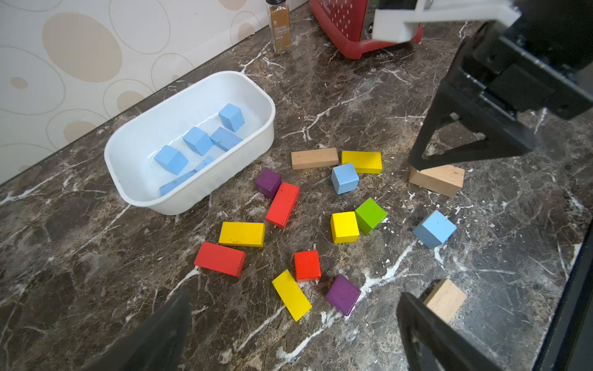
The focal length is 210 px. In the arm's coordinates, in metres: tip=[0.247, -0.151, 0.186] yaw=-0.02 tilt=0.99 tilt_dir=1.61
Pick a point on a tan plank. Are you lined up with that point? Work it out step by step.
Tan plank: pixel (322, 157)
Going straight down, the gripper lands at: (306, 308)
Error right in the image ≈ 0.031 m
Error up in the image ≈ 0.198 m
Image right, in the arm's axes = (cos(yaw), sin(yaw)) = (cos(-0.02), sin(-0.02)) = (1.000, -0.020)
Image up, in the arm's axes = (-sin(yaw), cos(yaw)) = (0.020, 1.000)
Move = error right * image right + error up * image up = 0.031 * (1.000, -0.020) + 0.198 * (0.020, 1.000) = (0.035, 0.197) m
Target = tip + move = (0.247, -0.151) + (0.035, 0.197) = (0.282, 0.046) m
Distance to move = sqrt(0.035^2 + 0.197^2) = 0.200 m
Lined up (within 0.02 m)? 0.200 >= 0.02, so no
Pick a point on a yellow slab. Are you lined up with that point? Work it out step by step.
Yellow slab: pixel (295, 300)
Going straight down, the gripper lands at: (306, 308)
Error right in the image ≈ -0.013 m
Error up in the image ≈ 0.007 m
Image right, in the arm's axes = (cos(yaw), sin(yaw)) = (cos(-0.02), sin(-0.02)) = (1.000, -0.020)
Image up, in the arm's axes = (-sin(yaw), cos(yaw)) = (0.020, 1.000)
Move = error right * image right + error up * image up = -0.013 * (1.000, -0.020) + 0.007 * (0.020, 1.000) = (-0.013, 0.007) m
Target = tip + move = (0.247, -0.151) + (-0.013, 0.007) = (0.234, -0.144) m
Distance to move = sqrt((-0.013)^2 + 0.007^2) = 0.015 m
Lined up (within 0.02 m)? 0.015 < 0.02, so yes
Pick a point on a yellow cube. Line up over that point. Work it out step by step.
Yellow cube: pixel (344, 226)
Going straight down, the gripper lands at: (306, 308)
Error right in the image ≈ 0.051 m
Error up in the image ≈ 0.085 m
Image right, in the arm's axes = (cos(yaw), sin(yaw)) = (cos(-0.02), sin(-0.02)) = (1.000, -0.020)
Image up, in the arm's axes = (-sin(yaw), cos(yaw)) = (0.020, 1.000)
Move = error right * image right + error up * image up = 0.051 * (1.000, -0.020) + 0.085 * (0.020, 1.000) = (0.053, 0.084) m
Target = tip + move = (0.247, -0.151) + (0.053, 0.084) = (0.300, -0.067) m
Distance to move = sqrt(0.053^2 + 0.084^2) = 0.099 m
Already lined up (within 0.02 m)? 0.099 >= 0.02, so no
